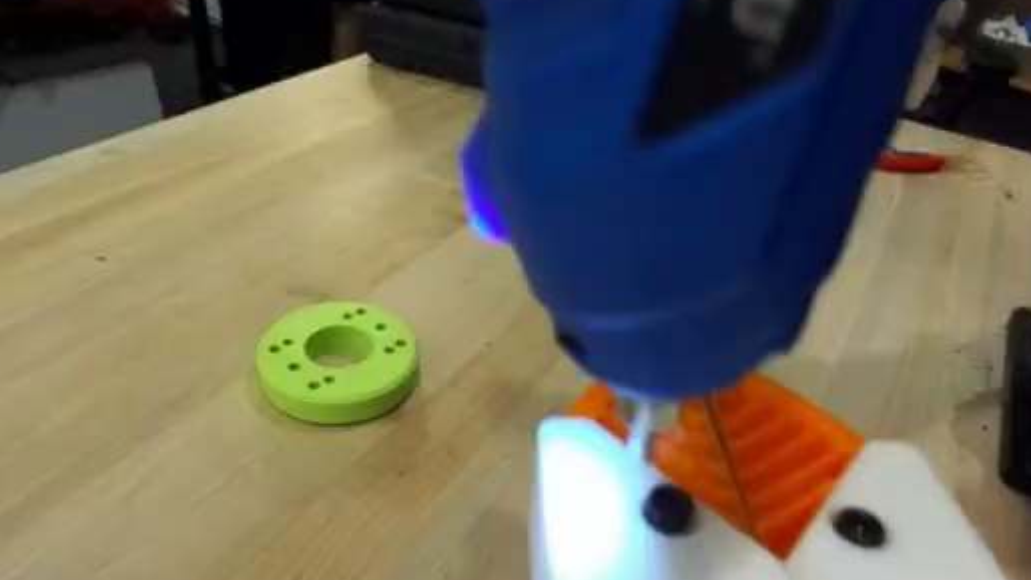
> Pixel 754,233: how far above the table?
about 24.7 cm
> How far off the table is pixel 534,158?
about 25.1 cm
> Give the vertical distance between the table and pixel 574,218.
about 24.5 cm
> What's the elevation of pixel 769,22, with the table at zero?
about 26.8 cm
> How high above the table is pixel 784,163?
about 25.6 cm
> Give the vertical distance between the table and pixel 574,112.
about 25.7 cm
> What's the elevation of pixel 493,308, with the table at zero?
about 0.0 cm
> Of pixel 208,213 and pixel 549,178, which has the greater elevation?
pixel 549,178
